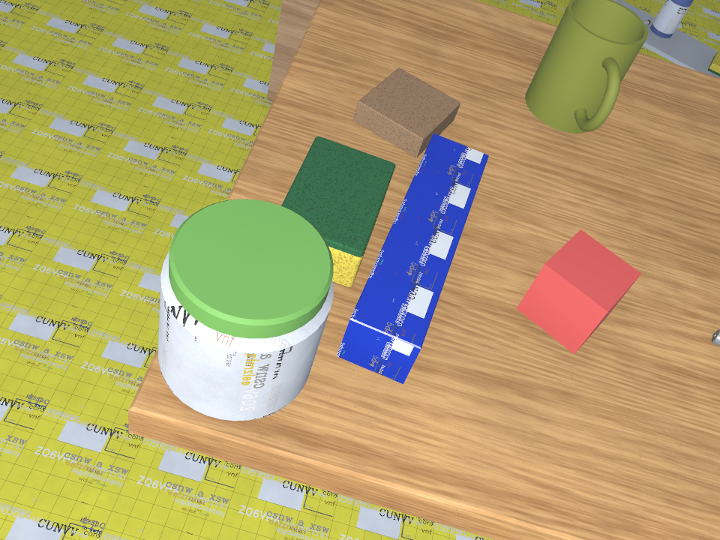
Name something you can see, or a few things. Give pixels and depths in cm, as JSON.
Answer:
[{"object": "mug", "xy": [585, 65], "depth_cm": 61.9}, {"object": "box", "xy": [414, 262], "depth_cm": 47.6}]

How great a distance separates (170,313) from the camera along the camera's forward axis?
37.4 centimetres

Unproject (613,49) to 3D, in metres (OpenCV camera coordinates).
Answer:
(0.200, -0.174, 0.604)

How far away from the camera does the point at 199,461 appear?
1.372 meters

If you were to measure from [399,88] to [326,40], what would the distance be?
10.0cm

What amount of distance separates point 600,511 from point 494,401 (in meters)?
0.086

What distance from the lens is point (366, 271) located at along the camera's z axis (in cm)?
51.6

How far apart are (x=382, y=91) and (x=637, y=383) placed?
11.56 inches

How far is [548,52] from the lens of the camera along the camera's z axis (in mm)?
647

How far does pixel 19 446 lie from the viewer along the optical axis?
131.8 centimetres

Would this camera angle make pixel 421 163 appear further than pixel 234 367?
Yes

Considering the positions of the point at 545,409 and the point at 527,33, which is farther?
the point at 527,33

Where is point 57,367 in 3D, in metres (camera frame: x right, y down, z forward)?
(-0.564, 0.182, 1.426)

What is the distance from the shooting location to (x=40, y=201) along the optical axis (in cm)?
166.4

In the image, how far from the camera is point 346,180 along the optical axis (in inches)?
20.19

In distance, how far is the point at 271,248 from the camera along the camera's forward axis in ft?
1.266

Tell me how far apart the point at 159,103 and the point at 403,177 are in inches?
59.34

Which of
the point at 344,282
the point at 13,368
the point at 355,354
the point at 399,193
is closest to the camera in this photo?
the point at 355,354
